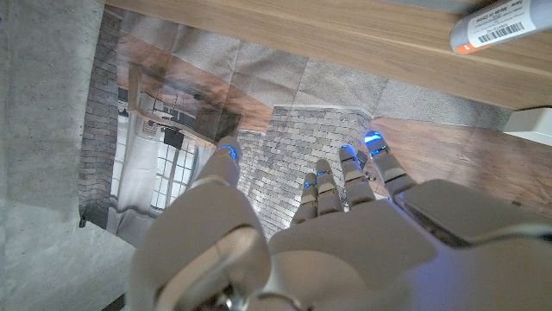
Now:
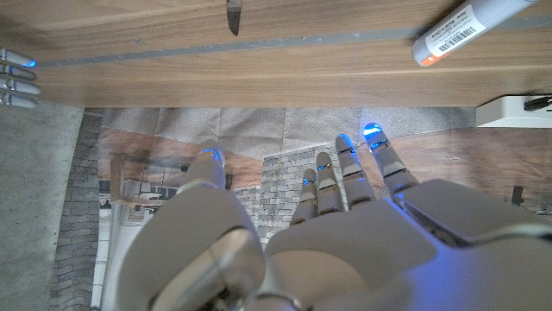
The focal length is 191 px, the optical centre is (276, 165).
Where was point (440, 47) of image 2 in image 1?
[480, 37]
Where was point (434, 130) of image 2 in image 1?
[456, 124]
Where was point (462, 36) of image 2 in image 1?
[508, 31]
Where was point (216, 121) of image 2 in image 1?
[234, 54]
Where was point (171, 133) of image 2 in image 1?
[187, 56]
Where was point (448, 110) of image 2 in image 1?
[481, 105]
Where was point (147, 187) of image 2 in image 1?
[161, 106]
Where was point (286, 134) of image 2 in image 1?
[302, 87]
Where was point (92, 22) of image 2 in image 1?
out of view
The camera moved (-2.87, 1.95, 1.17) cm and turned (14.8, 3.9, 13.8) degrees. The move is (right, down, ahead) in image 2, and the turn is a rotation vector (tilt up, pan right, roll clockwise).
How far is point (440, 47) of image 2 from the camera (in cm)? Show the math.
In image 1: (480, 37)
Lens distortion: small, but non-square pixels can throw off triangulation
Depth by eye ≈ 23.1 cm
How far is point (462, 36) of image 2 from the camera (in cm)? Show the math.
In image 1: (508, 31)
Lens distortion: small, but non-square pixels can throw off triangulation
Depth by eye ≈ 21.0 cm
